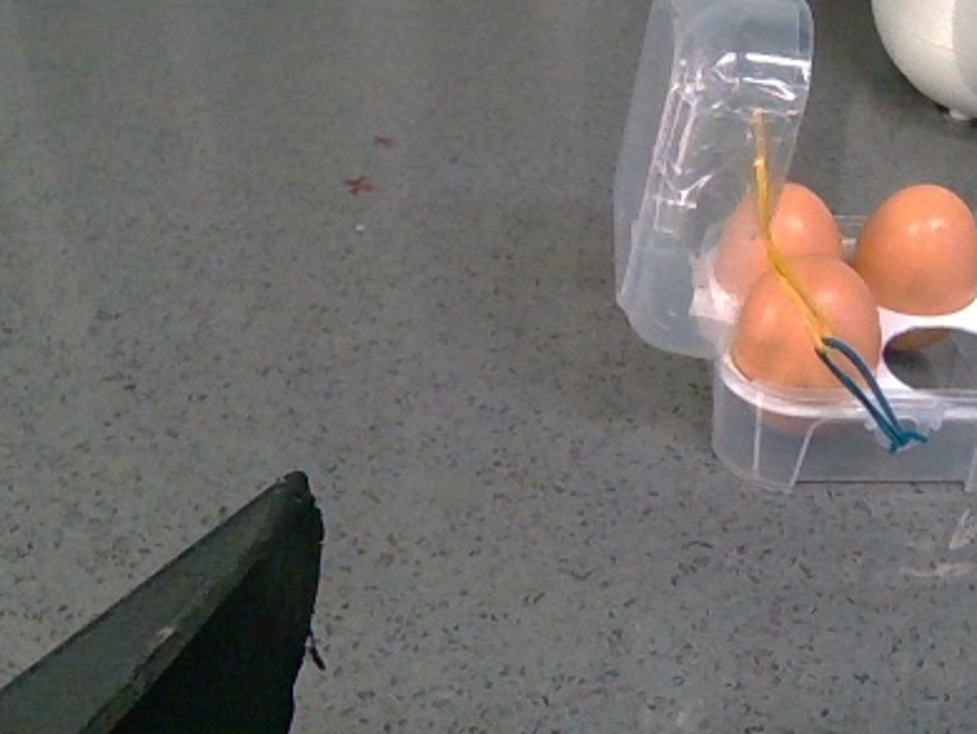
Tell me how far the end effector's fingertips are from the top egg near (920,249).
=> 8.9 inches
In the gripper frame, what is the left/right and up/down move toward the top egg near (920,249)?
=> 3.1 inches to the right; 2.8 inches down
